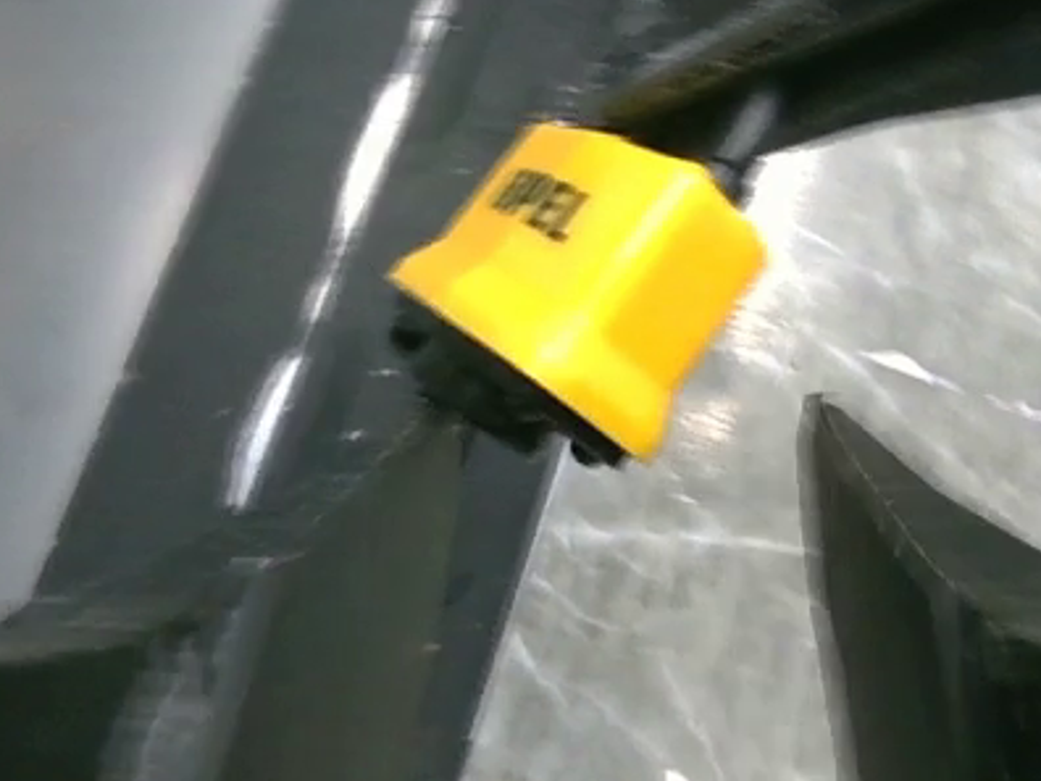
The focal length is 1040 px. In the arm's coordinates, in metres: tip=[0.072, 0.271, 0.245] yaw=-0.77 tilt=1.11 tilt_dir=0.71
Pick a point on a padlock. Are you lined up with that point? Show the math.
Padlock: at (584, 287)
Spot straight below the gripper: (623, 427)
Offset right in the image ~ -0.008 m
Offset up in the image ~ 0.014 m
Image right, in the arm's axes = (cos(yaw), sin(yaw)) = (cos(-0.77), sin(-0.77)) = (0.718, -0.696)
Image up, in the arm's axes = (-sin(yaw), cos(yaw)) = (0.696, 0.718)
Move = offset right * image right + offset up * image up = -0.008 * (0.718, -0.696) + 0.014 * (0.696, 0.718) = (0.004, 0.016) m
Goal = tip + move = (0.072, 0.271) + (0.004, 0.016) = (0.076, 0.287) m
Length of the move = sqrt(0.004**2 + 0.016**2) = 0.016 m
Lined up (within 0.02 m)? 0.016 < 0.02, so yes
